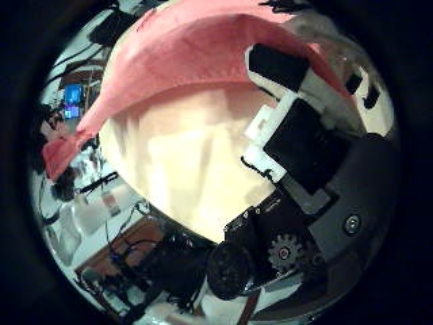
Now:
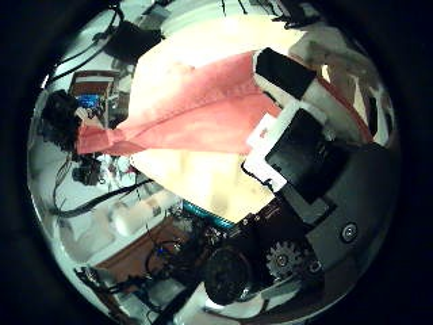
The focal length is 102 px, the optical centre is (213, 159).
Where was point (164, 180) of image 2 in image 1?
[123, 172]
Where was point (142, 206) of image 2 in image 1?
[100, 203]
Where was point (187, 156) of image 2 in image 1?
[134, 138]
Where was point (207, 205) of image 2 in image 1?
[165, 208]
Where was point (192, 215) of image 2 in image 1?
[160, 216]
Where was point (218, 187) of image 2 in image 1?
[172, 186]
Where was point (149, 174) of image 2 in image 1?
[112, 164]
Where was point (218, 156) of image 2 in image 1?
[165, 134]
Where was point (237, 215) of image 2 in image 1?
[204, 229]
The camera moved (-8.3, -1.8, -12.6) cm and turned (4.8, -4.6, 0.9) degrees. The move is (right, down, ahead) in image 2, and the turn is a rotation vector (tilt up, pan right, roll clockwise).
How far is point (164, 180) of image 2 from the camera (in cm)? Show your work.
In image 1: (123, 172)
Lens distortion: too large to triangulate
Depth ≈ 45.2 cm
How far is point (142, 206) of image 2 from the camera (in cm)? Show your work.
In image 1: (100, 203)
Lens distortion: too large to triangulate
Depth ≈ 34.2 cm
